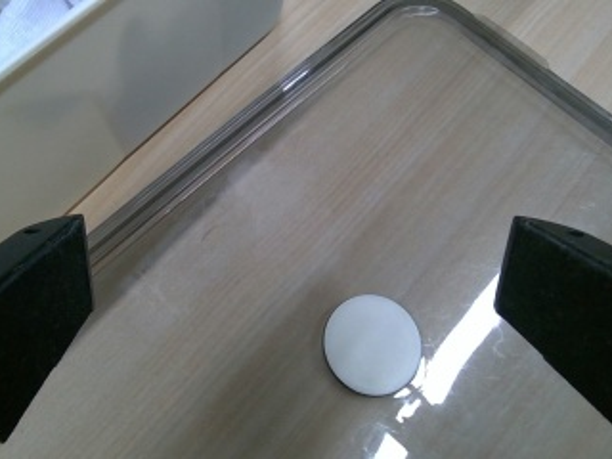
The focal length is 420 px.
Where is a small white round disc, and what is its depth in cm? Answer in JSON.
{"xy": [371, 343], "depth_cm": 15.1}
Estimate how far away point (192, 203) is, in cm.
17.1
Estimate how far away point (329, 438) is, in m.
0.145
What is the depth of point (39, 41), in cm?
10.1
